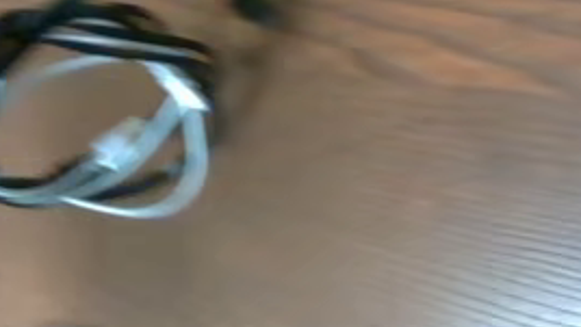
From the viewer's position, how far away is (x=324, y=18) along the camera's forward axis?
0.344m

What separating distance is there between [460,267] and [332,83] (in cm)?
10.8

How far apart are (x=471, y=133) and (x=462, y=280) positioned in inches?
2.49

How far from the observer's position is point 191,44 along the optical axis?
1.342 ft

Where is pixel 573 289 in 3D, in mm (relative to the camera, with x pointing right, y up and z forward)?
(110, -49, 264)

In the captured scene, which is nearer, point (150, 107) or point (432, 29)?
point (432, 29)

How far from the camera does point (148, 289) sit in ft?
1.454

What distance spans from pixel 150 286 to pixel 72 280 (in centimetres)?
8.8

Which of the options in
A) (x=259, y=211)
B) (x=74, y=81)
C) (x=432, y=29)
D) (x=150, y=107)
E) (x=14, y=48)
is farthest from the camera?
(x=74, y=81)

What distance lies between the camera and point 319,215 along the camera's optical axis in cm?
34.9

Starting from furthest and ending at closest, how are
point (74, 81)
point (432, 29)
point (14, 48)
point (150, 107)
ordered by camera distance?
1. point (74, 81)
2. point (150, 107)
3. point (432, 29)
4. point (14, 48)

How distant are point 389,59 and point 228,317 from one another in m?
0.172

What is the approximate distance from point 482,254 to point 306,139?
10.8 centimetres

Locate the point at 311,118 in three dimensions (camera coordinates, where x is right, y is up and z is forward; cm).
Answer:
(1.1, 2.3, 35.1)

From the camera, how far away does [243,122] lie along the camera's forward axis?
38.3 centimetres

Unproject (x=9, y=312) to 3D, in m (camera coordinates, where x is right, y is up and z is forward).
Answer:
(-0.215, -0.116, 0.562)

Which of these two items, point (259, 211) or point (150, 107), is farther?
point (150, 107)

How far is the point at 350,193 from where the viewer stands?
13.22 inches

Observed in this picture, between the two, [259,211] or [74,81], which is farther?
[74,81]

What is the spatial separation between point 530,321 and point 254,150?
0.169 meters

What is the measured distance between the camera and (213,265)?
402 millimetres

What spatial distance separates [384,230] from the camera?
0.323m

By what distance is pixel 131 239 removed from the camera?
0.454 m
